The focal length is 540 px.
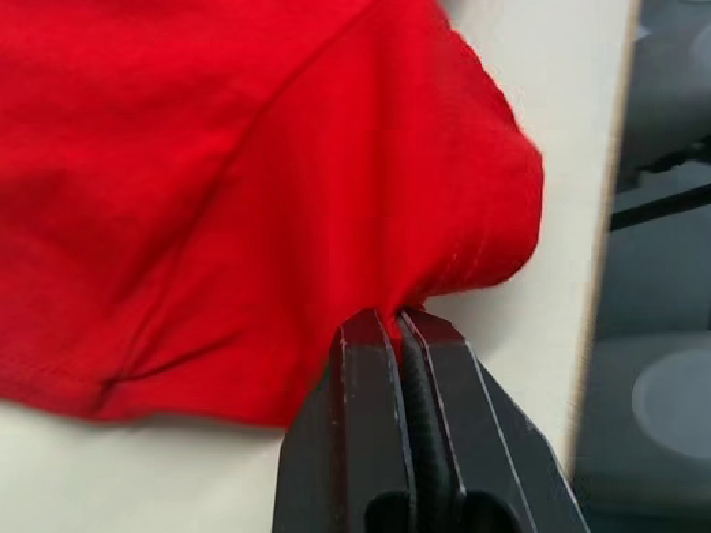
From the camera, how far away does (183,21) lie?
146 millimetres

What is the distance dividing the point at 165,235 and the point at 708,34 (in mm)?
404

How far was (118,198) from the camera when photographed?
12.6cm

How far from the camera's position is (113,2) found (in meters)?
0.146

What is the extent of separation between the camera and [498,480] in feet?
0.192

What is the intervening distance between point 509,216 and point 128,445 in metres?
0.099

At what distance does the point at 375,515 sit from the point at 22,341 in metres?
0.098

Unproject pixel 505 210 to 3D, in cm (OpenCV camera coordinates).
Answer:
(3.1, -1.2, 11.4)

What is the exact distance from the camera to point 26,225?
0.404ft

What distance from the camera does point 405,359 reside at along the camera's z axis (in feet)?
0.254

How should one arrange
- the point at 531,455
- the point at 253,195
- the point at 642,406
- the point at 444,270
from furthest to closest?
the point at 642,406
the point at 253,195
the point at 444,270
the point at 531,455

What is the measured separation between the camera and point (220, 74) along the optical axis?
0.142 metres

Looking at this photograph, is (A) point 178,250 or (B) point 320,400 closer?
(B) point 320,400

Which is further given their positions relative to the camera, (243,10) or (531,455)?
(243,10)

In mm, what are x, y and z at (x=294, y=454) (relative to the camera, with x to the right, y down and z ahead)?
(-7, 23, 63)

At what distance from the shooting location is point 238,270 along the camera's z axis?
0.423 ft

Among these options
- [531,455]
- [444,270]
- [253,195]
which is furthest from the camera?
[253,195]

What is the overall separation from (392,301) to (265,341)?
0.139 ft

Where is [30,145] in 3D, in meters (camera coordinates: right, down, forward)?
(-0.080, -0.030, 0.129)

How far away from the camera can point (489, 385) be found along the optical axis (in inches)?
2.78

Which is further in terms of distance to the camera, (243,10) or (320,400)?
(243,10)

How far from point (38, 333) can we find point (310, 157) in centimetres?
7.4

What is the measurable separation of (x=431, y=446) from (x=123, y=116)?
117 mm
